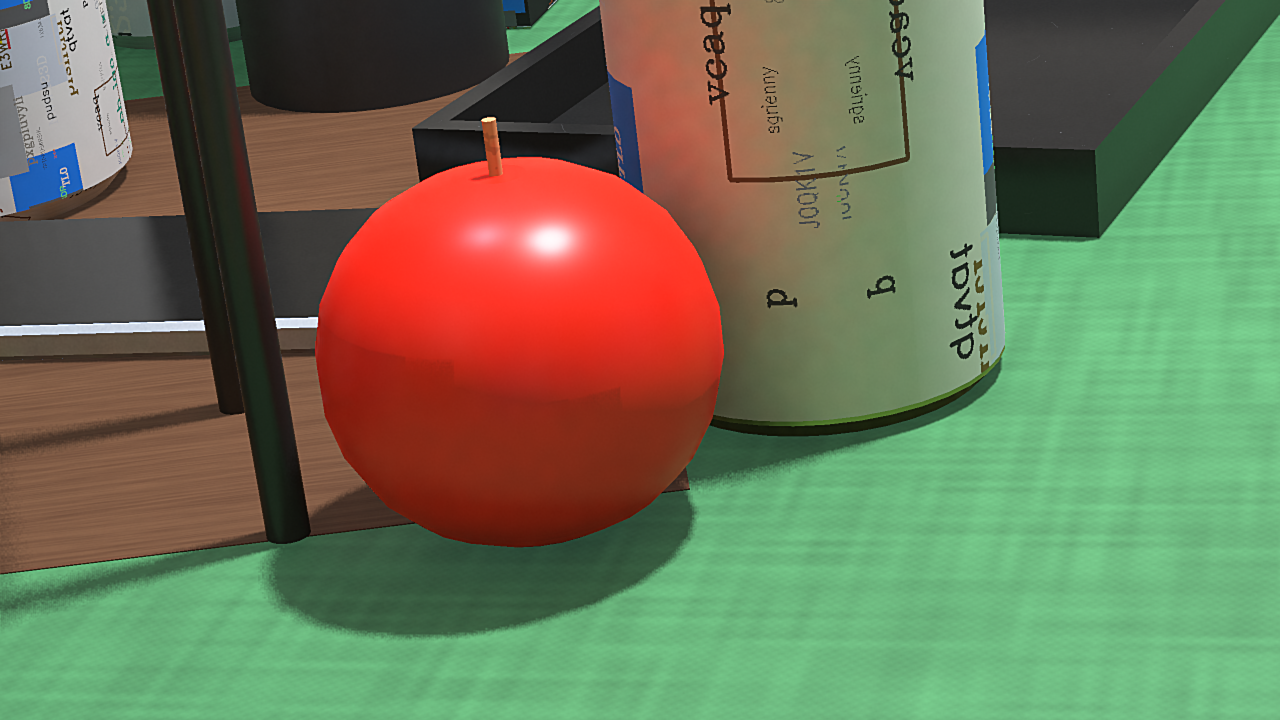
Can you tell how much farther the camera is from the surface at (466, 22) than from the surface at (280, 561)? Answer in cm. 27.3 cm
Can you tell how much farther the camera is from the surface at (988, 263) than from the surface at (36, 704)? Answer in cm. 7.3 cm
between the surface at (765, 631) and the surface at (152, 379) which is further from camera The surface at (152, 379)
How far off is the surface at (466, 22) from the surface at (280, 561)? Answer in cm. 30.4 cm
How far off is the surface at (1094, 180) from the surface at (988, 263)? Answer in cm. 8.5 cm
